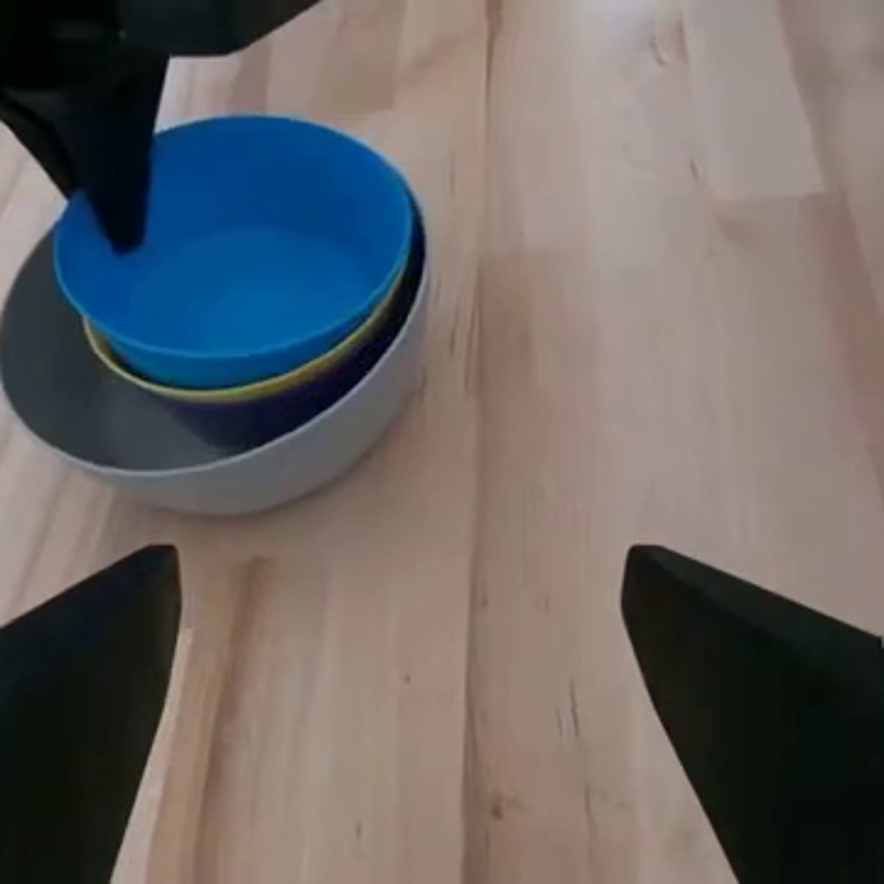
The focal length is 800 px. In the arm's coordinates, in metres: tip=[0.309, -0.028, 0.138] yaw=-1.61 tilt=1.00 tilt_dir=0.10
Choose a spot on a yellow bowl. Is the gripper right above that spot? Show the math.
Yellow bowl: at (259, 386)
Spot straight below the gripper: (481, 820)
Gap right in the picture ≈ -0.050 m
Gap up in the picture ≈ 0.108 m
Picture right, in the arm's axes = (cos(yaw), sin(yaw)) = (cos(-1.61), sin(-1.61)) = (-0.039, -0.999)
Picture up, in the arm's axes = (-sin(yaw), cos(yaw)) = (0.999, -0.039)
Move = gap right × picture right + gap up × picture up = -0.050 × (-0.039, -0.999) + 0.108 × (0.999, -0.039) = (0.110, 0.046) m
New position = tip + move = (0.309, -0.028) + (0.110, 0.046) = (0.419, 0.018) m
Distance to move = √(0.110² + 0.046²) = 0.119 m
Lined up (within 0.02 m)? 0.119 ≥ 0.02, so no
